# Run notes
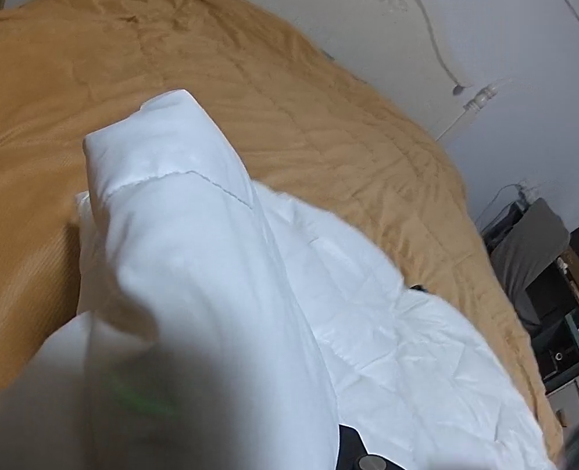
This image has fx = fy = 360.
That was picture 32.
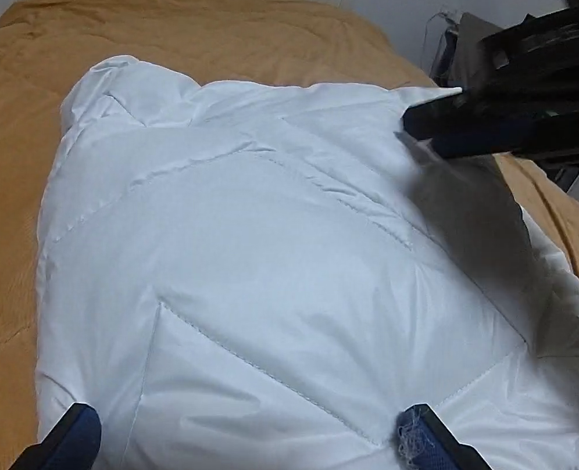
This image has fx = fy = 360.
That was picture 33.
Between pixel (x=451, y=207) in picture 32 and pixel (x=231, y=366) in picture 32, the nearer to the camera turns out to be pixel (x=231, y=366) in picture 32.
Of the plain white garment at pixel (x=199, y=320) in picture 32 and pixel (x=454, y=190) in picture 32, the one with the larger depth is pixel (x=454, y=190) in picture 32.
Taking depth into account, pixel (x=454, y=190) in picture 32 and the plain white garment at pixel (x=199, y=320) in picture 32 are 146.7 centimeters apart.
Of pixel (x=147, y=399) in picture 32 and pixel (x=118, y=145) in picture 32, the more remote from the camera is pixel (x=118, y=145) in picture 32.
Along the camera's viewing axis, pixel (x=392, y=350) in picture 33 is 11.9 centimeters out.
